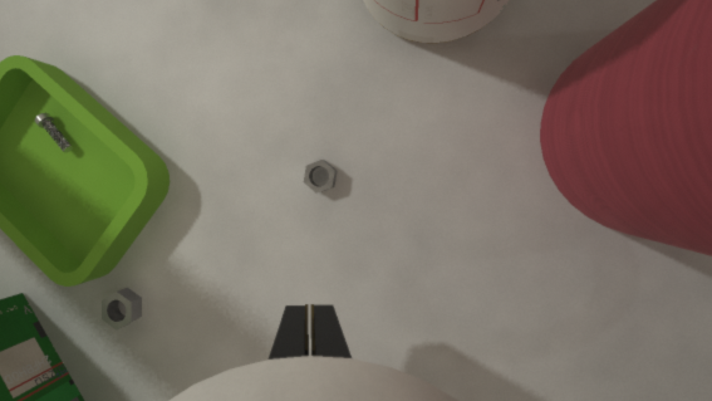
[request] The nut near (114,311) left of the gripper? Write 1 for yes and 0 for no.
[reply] 1
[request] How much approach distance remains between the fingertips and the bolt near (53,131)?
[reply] 7.7 centimetres ahead.
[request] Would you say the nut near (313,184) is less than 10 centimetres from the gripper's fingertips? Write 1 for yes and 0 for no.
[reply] 1
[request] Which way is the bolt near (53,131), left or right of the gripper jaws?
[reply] left
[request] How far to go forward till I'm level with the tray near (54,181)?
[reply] 7.8 centimetres from the fingertips.
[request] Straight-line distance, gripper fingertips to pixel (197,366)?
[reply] I'd put it at 8.3 centimetres.
